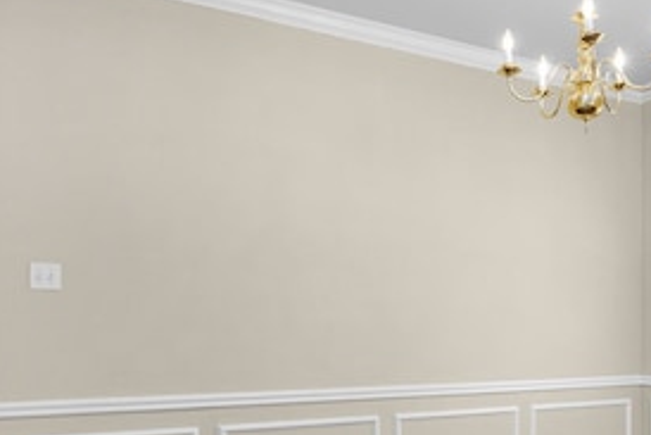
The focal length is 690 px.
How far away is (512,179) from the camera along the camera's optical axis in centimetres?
428

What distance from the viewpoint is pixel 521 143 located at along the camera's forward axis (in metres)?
4.35

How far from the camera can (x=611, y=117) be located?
4629 mm

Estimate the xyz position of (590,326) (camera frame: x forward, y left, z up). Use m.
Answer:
(4.34, -1.77, -0.72)

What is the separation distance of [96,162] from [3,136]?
374 millimetres

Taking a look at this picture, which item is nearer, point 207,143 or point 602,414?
point 207,143

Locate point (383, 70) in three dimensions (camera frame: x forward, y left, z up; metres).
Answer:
(4.04, -0.35, 0.81)

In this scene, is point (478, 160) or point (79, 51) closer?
point (79, 51)

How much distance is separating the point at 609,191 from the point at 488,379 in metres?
1.59

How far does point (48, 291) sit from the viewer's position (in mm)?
3228

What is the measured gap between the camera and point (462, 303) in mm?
4018

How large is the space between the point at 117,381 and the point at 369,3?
2267 millimetres

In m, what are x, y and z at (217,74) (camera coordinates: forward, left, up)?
(3.68, 0.51, 0.68)

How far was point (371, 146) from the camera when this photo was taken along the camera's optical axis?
12.9 feet

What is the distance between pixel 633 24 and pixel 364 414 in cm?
260

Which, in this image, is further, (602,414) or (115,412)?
(602,414)

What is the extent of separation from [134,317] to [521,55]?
107 inches

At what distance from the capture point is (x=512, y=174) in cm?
429

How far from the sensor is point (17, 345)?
3.15 m

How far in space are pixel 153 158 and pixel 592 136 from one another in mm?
2817

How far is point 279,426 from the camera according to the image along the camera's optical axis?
137 inches
